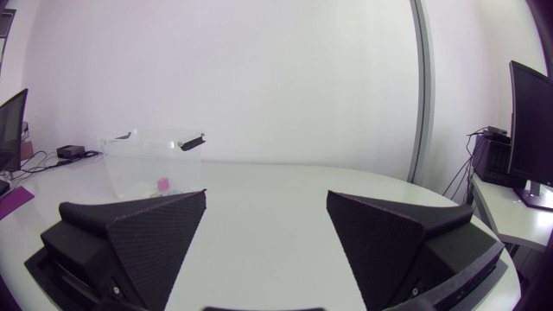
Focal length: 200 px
1. how far away is the point at (x=388, y=142) from the camera in this shot
(in millimeters)
about 786 millimetres
2. Find the depth of the point at (x=409, y=57). (in millimeters)
about 689 millimetres
3. Range to the point at (x=338, y=113)? (in millimeters)
about 766 millimetres
4. What's the distance to the point at (x=305, y=258) from the camera position? (in millimeters)
about 291 millimetres
5. Find which of the point at (x=175, y=145) and the point at (x=232, y=111) lies farther from the camera.
the point at (x=232, y=111)
6. What is the Euclidean distance between the point at (x=409, y=57) and the point at (x=357, y=46)? (in millimeters)
about 293 millimetres
7. Is distance camera to the point at (x=357, y=46) smaller than 500 millimetres? Yes or no?
no
8. Using depth, how far is the point at (x=338, y=113) from the point at (x=305, y=258)? (in millimeters)
about 616 millimetres
